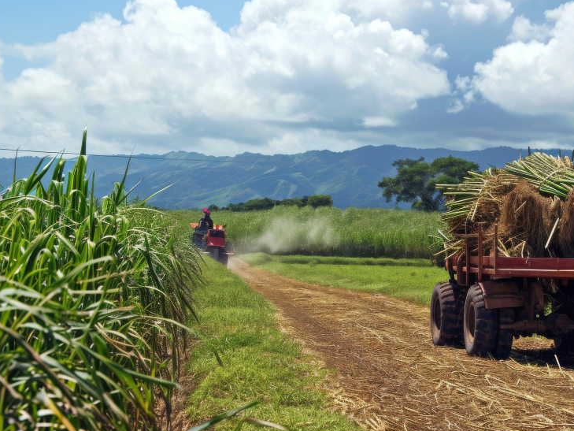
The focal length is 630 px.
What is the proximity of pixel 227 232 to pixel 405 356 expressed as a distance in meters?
32.5

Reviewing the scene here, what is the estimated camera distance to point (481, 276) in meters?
8.97

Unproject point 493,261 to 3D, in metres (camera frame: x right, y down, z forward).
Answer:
(2.75, 0.62, 8.32)

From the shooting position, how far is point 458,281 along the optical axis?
1041 centimetres

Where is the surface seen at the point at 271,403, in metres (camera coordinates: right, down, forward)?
(-0.15, 1.83, 6.20)

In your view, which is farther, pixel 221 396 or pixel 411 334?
pixel 411 334

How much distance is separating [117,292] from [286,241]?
33691 mm

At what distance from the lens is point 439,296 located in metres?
10.6

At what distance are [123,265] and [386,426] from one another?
283cm

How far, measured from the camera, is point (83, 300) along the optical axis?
4012 mm

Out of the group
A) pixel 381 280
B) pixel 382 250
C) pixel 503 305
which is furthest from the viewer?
pixel 382 250

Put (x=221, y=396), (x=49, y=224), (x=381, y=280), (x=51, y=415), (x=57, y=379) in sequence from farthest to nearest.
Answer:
1. (x=381, y=280)
2. (x=221, y=396)
3. (x=49, y=224)
4. (x=51, y=415)
5. (x=57, y=379)

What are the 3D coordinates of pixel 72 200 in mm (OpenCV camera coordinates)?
(-1655, -116, 5017)

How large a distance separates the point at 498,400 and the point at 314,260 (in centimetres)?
2500

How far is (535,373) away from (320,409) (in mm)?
3245

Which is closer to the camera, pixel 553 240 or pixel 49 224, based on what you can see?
pixel 49 224

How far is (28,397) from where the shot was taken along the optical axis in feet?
8.26

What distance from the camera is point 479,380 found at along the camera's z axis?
754 cm

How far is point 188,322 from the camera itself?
9171 mm

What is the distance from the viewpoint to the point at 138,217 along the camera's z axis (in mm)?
8686

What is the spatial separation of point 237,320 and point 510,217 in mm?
4736

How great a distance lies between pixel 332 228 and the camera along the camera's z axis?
37.3 meters

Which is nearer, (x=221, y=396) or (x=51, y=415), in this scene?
(x=51, y=415)
